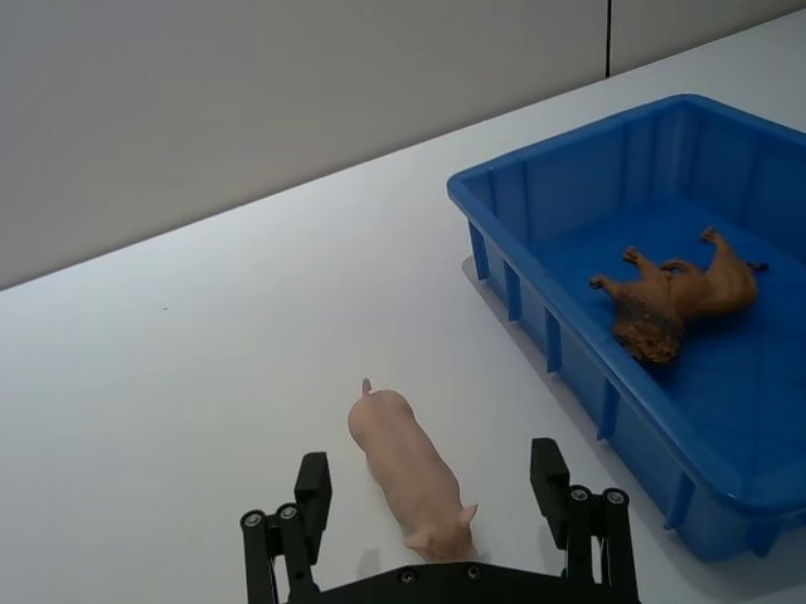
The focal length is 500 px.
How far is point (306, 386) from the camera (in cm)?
29.6
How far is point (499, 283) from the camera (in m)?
0.307
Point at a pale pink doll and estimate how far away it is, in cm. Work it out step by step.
Location: (411, 472)
Opposite edges: (383, 492), (439, 455)
Apparent size = sqrt((439 - 383)^2 + (492 - 455)^2) = 67 px
Real size ≈ 2.4 cm
Depth = focal length * real size / apparent size = 500 * 2.4 / 67 = 17.9 cm
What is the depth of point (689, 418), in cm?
22.7
